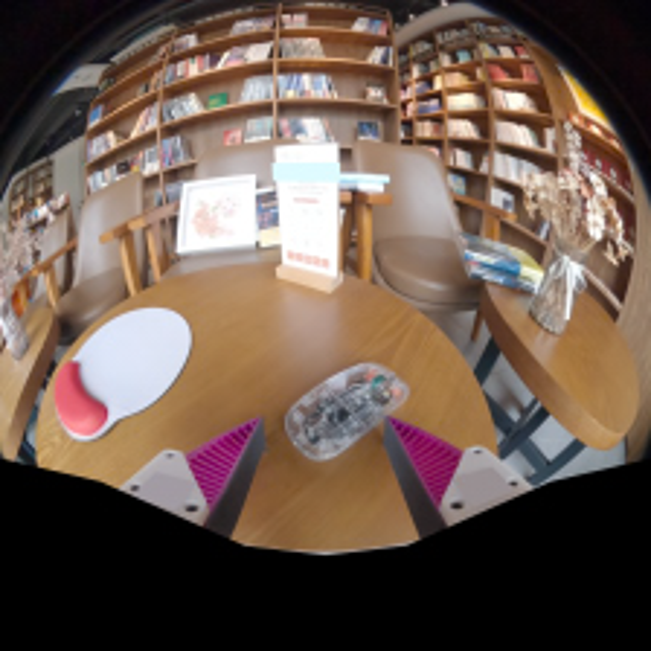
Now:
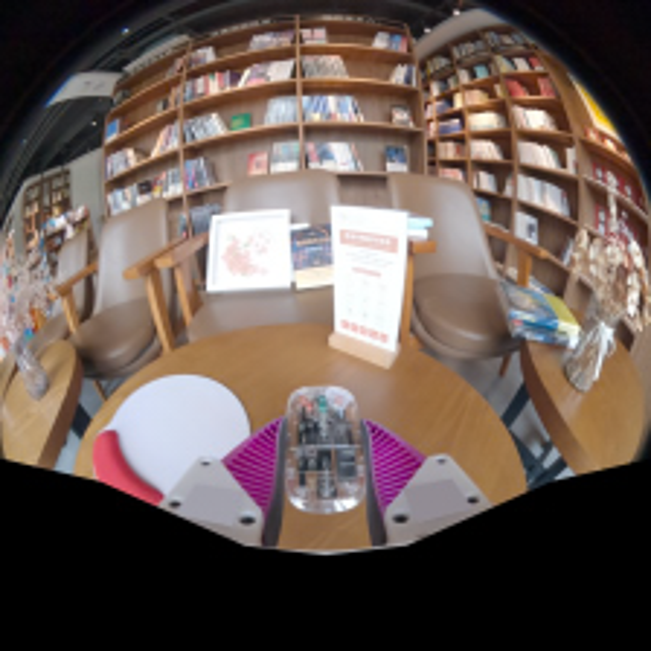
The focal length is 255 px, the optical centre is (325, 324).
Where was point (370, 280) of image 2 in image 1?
[309, 208]
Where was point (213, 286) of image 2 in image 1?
[182, 247]
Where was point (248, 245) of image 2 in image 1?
[216, 209]
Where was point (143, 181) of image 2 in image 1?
[122, 161]
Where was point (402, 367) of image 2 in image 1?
[345, 292]
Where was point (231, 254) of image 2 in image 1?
[199, 217]
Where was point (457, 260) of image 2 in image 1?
[423, 222]
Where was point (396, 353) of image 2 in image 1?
[339, 279]
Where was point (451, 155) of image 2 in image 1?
[429, 133]
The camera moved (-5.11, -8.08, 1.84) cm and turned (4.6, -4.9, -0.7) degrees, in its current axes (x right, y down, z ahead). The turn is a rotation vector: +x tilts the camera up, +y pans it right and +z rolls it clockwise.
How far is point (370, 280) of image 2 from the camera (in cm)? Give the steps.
Same point in image 1: (309, 208)
Lens distortion: too large to triangulate
Estimated depth: about 33.4 cm
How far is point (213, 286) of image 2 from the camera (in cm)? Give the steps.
Same point in image 1: (182, 247)
Lens distortion: too large to triangulate
Estimated depth: about 82.2 cm
